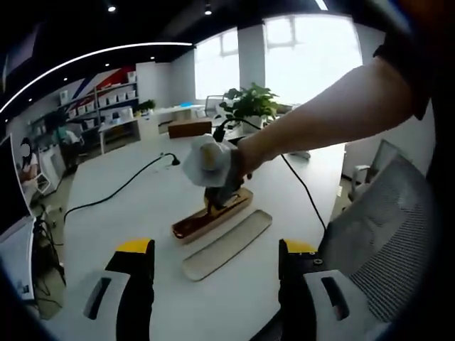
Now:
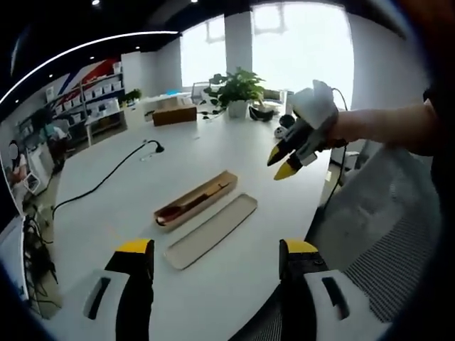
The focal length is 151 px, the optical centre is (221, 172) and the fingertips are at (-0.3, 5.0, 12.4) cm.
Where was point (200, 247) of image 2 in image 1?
[215, 260]
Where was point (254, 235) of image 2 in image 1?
[267, 249]
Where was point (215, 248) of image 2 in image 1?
[231, 261]
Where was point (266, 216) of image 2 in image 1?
[280, 231]
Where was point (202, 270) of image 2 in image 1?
[217, 282]
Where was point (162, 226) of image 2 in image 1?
[179, 238]
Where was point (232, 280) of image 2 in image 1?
[245, 292]
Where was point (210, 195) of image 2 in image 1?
[226, 210]
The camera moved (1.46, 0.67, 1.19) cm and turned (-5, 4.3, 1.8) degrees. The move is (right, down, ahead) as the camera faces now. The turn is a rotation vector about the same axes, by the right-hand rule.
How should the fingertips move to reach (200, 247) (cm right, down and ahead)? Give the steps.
Match in image 1: (215, 260)
Lens distortion: too large to triangulate
Depth ≈ 26.4 cm
Right of the camera ≈ -4.1 cm
Down from the camera ≈ 14.5 cm
Offset = (right, down, depth) - fingertips = (-4.1, 14.5, 26.4) - (-0.3, 5.0, 12.4) = (-3.8, 9.5, 14.0) cm
Would closing now pinch that exact spot? no
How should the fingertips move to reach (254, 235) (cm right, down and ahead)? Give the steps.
Match in image 1: (267, 249)
Lens distortion: too large to triangulate
Depth ≈ 28.4 cm
Right of the camera ≈ 6.7 cm
Down from the camera ≈ 13.0 cm
Offset = (right, down, depth) - fingertips = (6.7, 13.0, 28.4) - (-0.3, 5.0, 12.4) = (7.0, 8.0, 16.0) cm
Would closing now pinch that exact spot? no
